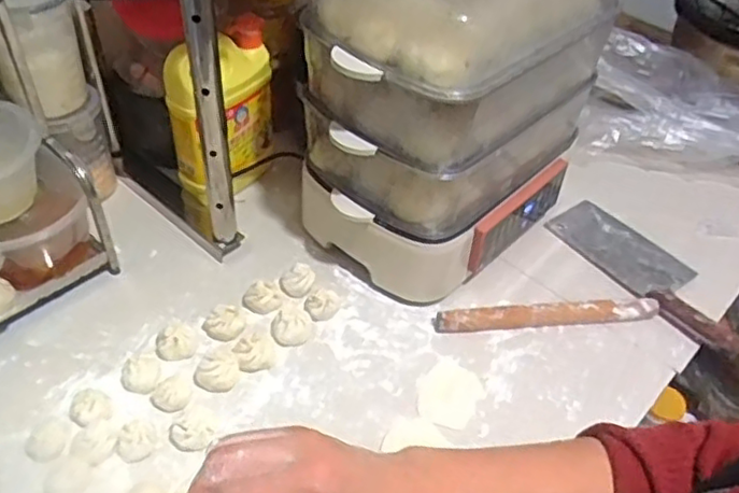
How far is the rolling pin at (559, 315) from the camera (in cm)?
81.1
